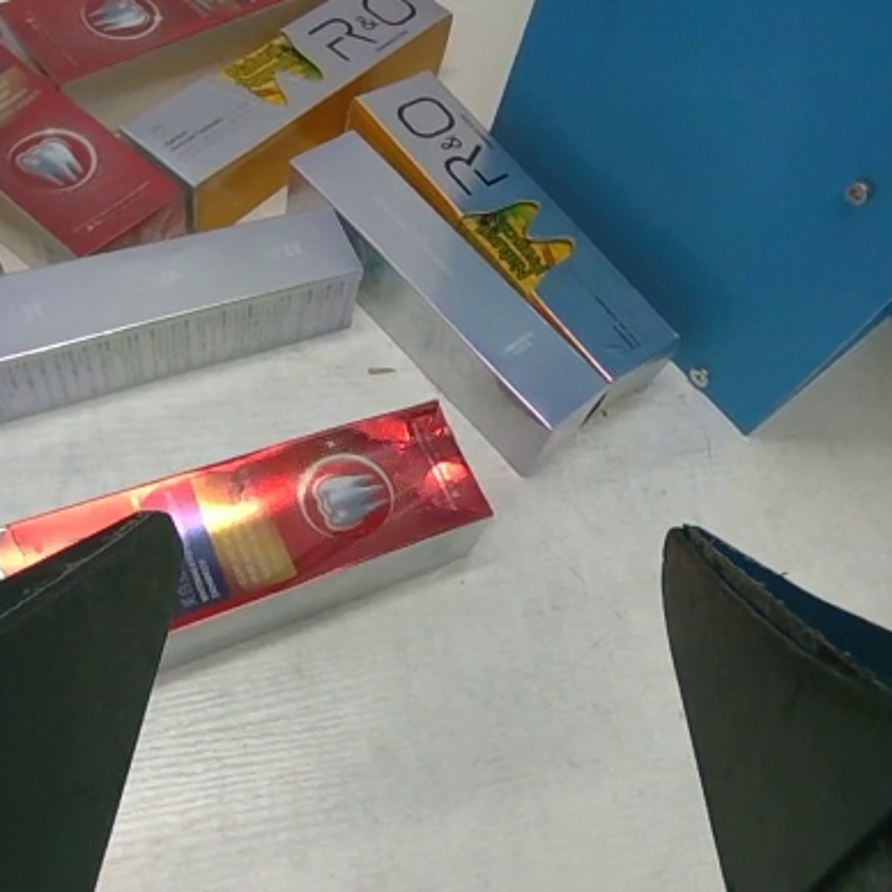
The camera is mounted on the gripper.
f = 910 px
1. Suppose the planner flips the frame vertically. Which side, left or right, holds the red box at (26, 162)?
left
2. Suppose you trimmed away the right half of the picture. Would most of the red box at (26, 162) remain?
yes
